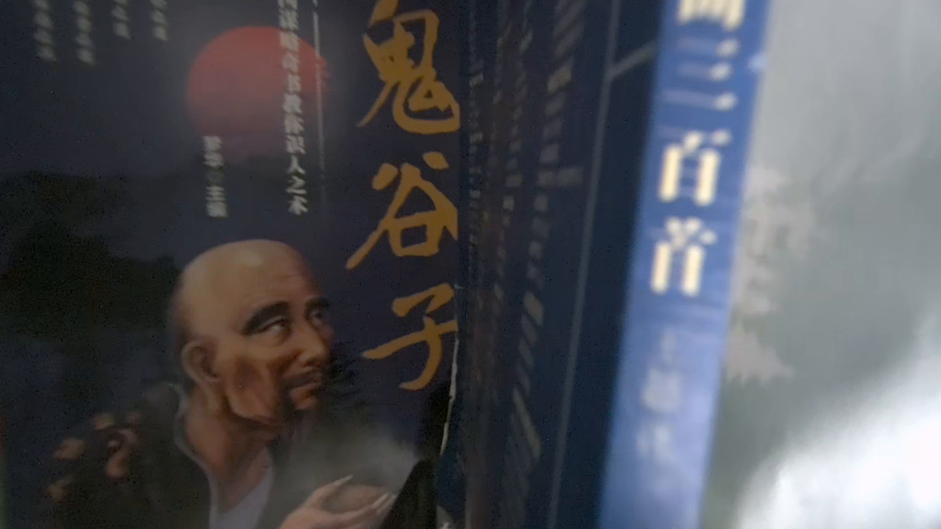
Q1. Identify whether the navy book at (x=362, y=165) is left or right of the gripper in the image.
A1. Left for the navy book at (x=362, y=165).

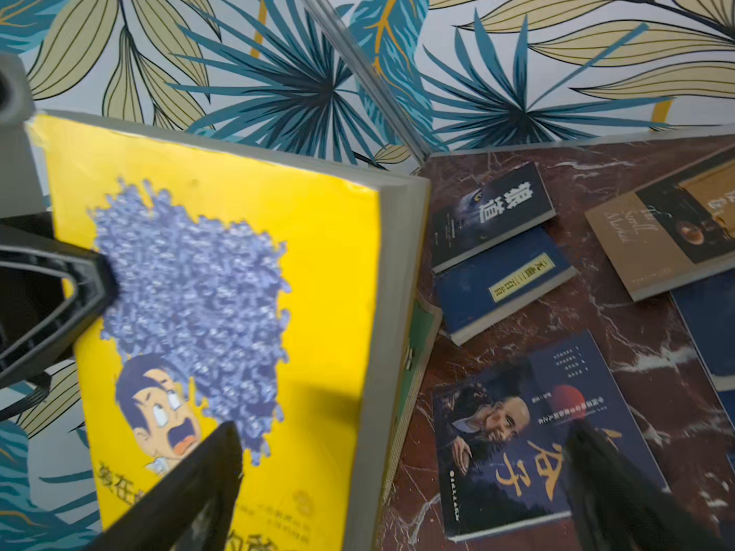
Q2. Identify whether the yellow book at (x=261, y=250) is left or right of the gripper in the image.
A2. Left for the yellow book at (x=261, y=250).

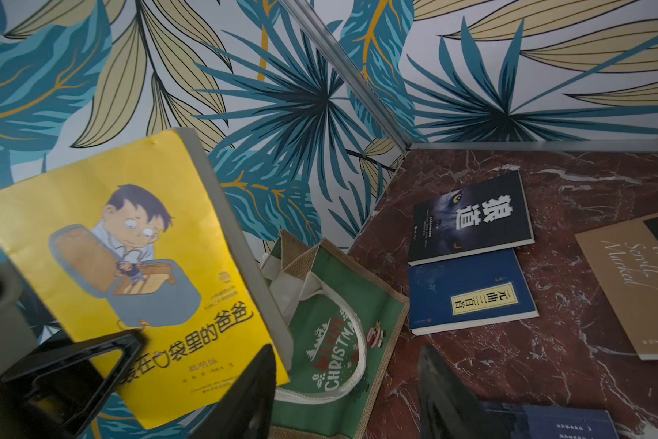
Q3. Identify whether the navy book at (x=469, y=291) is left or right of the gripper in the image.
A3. Right for the navy book at (x=469, y=291).

